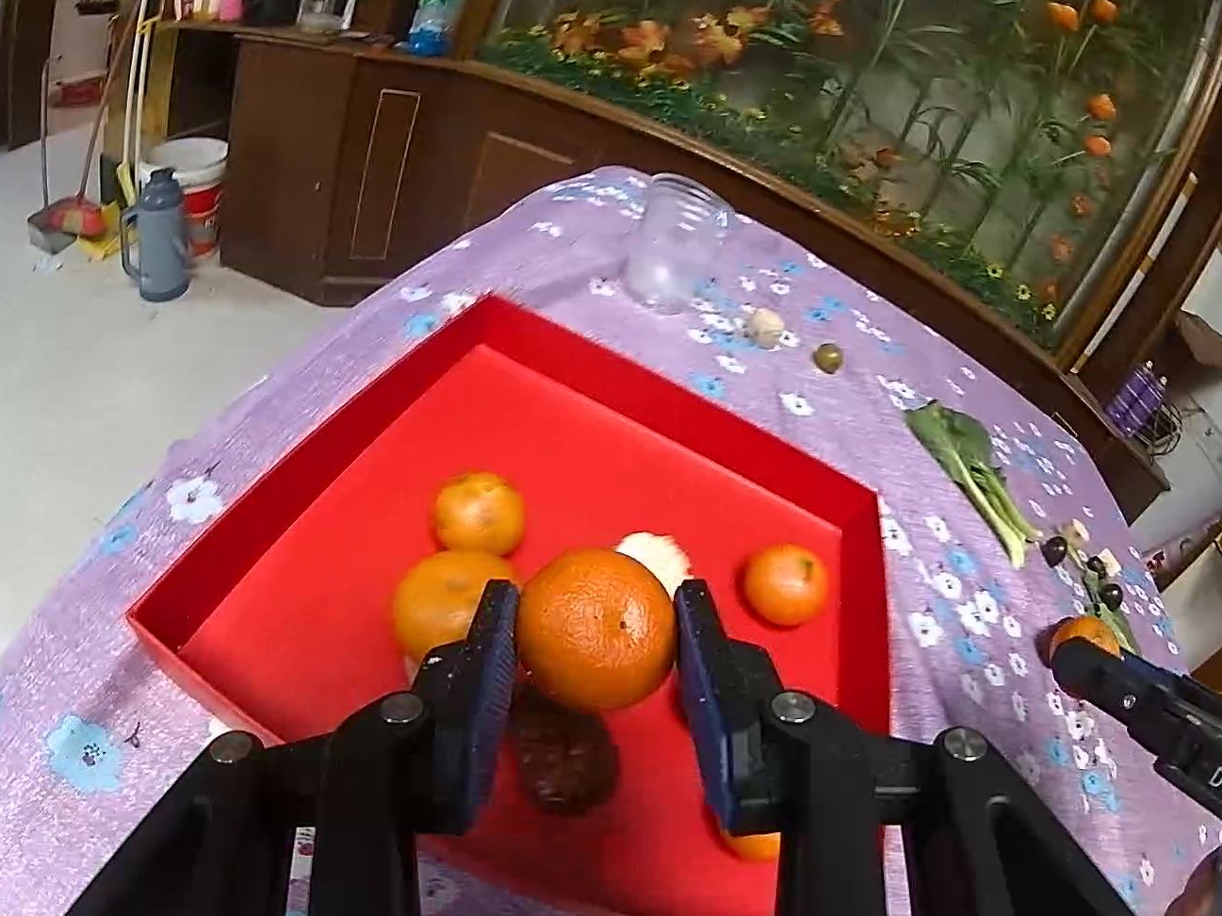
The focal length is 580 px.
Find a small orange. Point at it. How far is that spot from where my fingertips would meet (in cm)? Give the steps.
Where the fingertips would meet: pixel (596, 596), depth ≈ 13.1 cm
Small orange: pixel (476, 514), depth ≈ 19.5 cm
Forward = object depth - fingertip depth = 19.5 - 13.1 = 6.4 cm
Right of the fingertips ≈ -4.1 cm
Down from the fingertips ≈ -1.1 cm
Total distance = sqrt(forward^2 + right^2 + down^2) = sqrt(6.4^2 + (-4.1)^2 + (-1.1)^2) = 7.7 cm
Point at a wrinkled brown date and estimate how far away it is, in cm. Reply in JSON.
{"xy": [564, 751], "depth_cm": 14.7}
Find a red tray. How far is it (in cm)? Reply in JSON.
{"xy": [271, 619], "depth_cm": 16.1}
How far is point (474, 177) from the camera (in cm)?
132.5
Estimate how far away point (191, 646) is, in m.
0.141
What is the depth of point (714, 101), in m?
1.177
